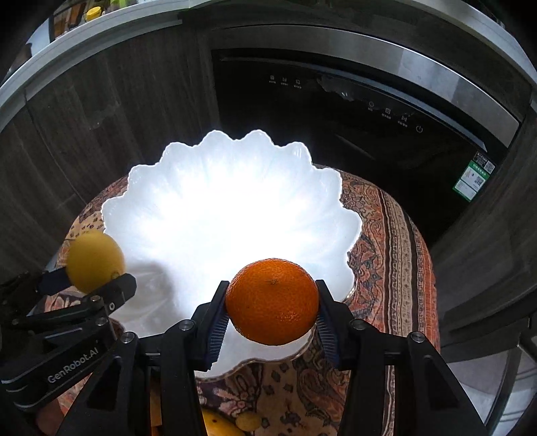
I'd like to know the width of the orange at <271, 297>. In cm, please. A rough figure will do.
5
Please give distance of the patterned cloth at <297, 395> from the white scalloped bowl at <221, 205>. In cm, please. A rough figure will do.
24
